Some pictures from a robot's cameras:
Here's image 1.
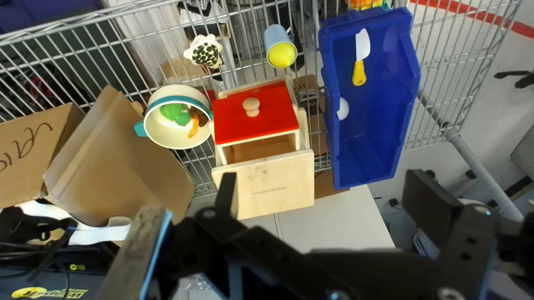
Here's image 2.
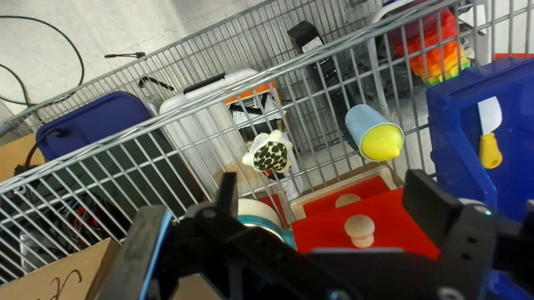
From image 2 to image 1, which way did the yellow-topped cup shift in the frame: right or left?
left
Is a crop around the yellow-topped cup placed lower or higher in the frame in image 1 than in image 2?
higher
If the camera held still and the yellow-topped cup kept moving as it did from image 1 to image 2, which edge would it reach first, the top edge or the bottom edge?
the bottom edge
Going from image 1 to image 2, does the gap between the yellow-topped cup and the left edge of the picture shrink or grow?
grow
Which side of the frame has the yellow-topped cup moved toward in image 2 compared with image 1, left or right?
right
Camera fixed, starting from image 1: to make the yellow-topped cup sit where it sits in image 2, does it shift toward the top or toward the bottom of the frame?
toward the bottom
